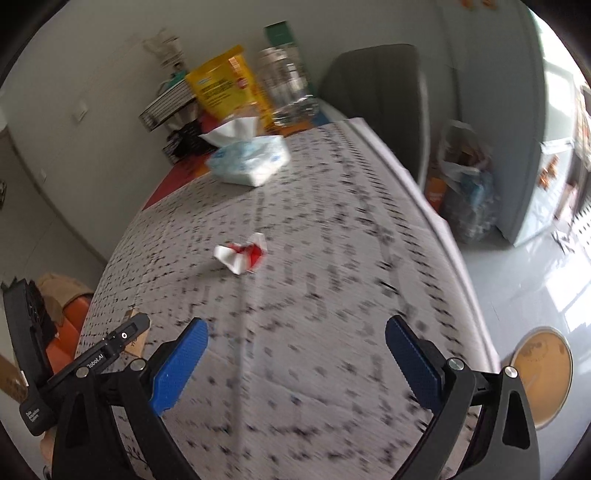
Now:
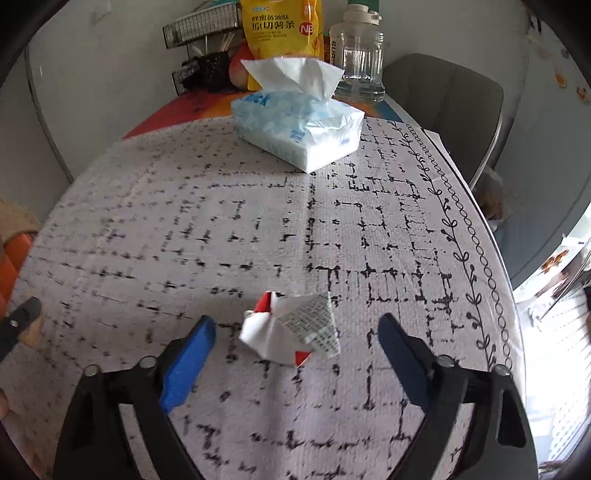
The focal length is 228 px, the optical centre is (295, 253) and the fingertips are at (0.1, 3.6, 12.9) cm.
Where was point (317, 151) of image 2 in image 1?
[257, 172]
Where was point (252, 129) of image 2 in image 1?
[222, 174]
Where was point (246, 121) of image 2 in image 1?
[218, 170]
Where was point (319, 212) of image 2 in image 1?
[264, 204]
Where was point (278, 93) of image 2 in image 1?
[229, 147]
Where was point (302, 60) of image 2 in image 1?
[231, 121]
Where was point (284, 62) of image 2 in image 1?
[222, 128]
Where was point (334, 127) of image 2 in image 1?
[262, 154]
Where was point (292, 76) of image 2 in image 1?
[229, 135]
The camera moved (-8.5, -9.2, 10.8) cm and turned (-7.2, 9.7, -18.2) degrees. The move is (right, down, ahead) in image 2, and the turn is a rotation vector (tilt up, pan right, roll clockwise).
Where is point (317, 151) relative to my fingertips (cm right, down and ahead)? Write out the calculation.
Match in image 1: (257, 172)
Lens distortion: small
Without the rotation = (257, 172) rotated by (7.2, -9.7, 18.2) degrees = (248, 120)
Disparity in x = 248 - 317 = -69 px
Pixels from centre = 248 - 295 = -47 px
Depth = (focal length * move right - pixels from centre * move ahead) / disparity = (228 * (-8.5) - (-47) * 10.8) / (-69) = (-1938 - (-507.6)) / (-69) = -1430.4 / (-69) = 20.7 cm
Right of the camera: about 2.2 cm
Down from the camera: about -10.0 cm
Offset = (right, down, depth) - fingertips = (2.2, -10.0, 20.7) - (0.1, 3.6, 12.9) = (2.1, -13.6, 7.8) cm
Would closing now pinch that exact spot? no
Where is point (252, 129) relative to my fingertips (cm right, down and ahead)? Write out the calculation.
Match in image 1: (222, 174)
Lens distortion: significant, but it mostly cancels in the depth
Without the rotation = (222, 174) rotated by (7.2, -9.7, 18.2) degrees = (209, 106)
Disparity in x = 209 - 252 = -43 px
Pixels from centre = 209 - 295 = -86 px
Depth = (focal length * move right - pixels from centre * move ahead) / disparity = (228 * (-8.5) - (-86) * 10.8) / (-43) = (-1938 - (-928.8)) / (-43) = -1009.2 / (-43) = 23.5 cm
Right of the camera: about -5.0 cm
Down from the camera: about -14.5 cm
Offset = (right, down, depth) - fingertips = (-5.0, -14.5, 23.5) - (0.1, 3.6, 12.9) = (-5.1, -18.1, 10.6) cm
Would closing now pinch that exact spot? no
